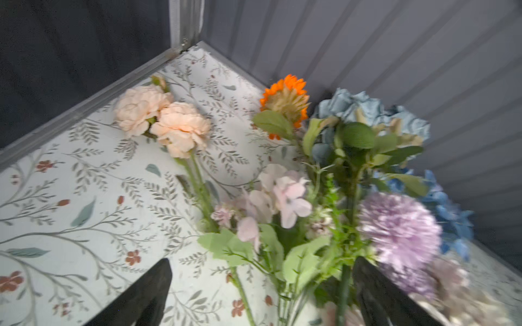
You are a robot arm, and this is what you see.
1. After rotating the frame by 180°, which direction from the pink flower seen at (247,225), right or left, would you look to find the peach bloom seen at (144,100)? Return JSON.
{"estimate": "right"}
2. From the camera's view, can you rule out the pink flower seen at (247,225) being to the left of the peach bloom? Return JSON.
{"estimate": "yes"}
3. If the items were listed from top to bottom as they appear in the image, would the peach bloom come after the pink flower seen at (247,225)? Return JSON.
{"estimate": "no"}
